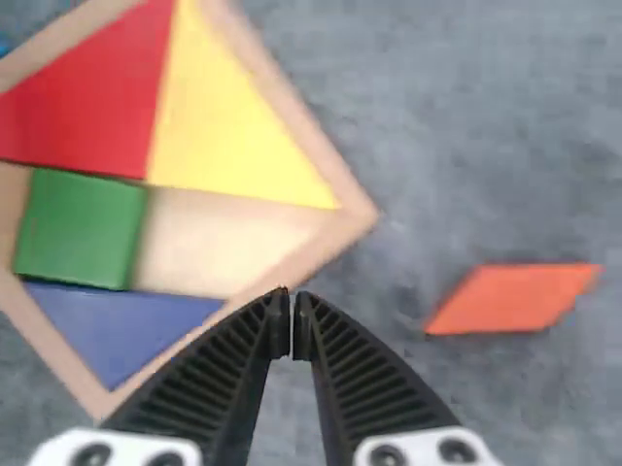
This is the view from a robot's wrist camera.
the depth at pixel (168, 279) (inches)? roughly 6.3 in
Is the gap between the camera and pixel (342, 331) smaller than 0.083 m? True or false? false
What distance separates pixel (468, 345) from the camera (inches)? roughly 6.9 in
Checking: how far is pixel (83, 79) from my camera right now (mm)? roughly 146 mm
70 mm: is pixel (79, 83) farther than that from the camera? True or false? true
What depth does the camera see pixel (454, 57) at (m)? roughly 0.172 m
